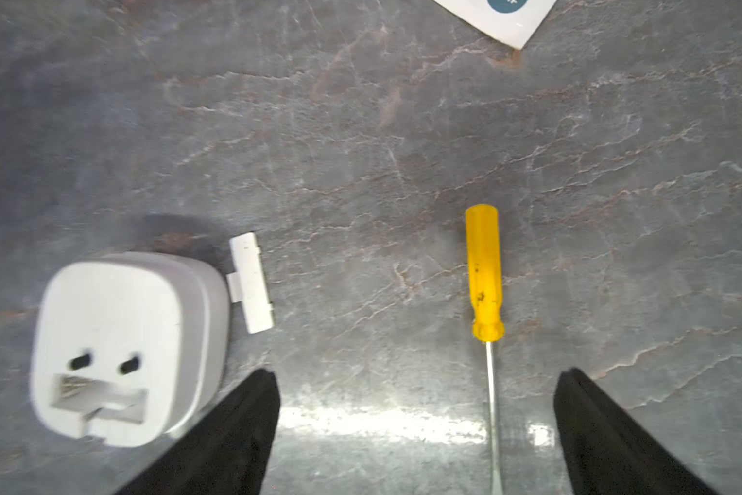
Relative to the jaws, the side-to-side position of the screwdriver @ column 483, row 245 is 3.7cm to the right.
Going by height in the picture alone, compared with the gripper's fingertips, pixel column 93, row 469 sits lower.
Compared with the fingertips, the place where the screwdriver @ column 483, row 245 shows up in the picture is higher.
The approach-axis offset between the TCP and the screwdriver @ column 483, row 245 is 8.5cm.
